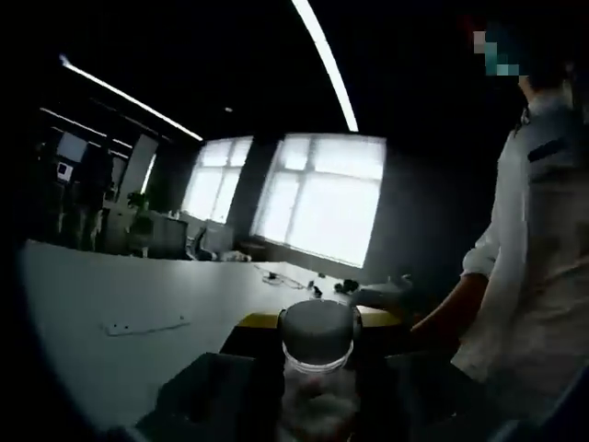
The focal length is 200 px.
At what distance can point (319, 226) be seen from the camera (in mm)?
2623

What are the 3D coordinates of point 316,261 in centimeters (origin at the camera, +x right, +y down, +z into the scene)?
(2.3, 44.7, 250.9)

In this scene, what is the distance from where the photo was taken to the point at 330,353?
0.296ft

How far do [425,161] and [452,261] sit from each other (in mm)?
1281

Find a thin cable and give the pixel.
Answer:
(273, 277)

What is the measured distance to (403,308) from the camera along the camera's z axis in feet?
0.581

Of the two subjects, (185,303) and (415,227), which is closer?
(185,303)

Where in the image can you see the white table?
(110, 285)

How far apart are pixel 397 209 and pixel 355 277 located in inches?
38.07

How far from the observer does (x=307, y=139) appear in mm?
2905

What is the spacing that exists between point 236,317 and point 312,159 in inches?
102.62

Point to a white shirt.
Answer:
[538, 267]

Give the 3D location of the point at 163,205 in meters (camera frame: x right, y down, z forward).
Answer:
(-3.992, -0.571, 4.005)

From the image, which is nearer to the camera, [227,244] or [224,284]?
[224,284]

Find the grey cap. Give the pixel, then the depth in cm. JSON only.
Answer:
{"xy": [317, 330], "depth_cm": 9.0}

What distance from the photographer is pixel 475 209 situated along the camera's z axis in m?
1.785

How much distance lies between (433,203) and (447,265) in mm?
755

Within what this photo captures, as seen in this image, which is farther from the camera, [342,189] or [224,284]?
[342,189]

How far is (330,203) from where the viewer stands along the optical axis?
2.614m

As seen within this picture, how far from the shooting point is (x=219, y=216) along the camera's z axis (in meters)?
3.336

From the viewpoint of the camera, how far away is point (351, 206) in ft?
8.219
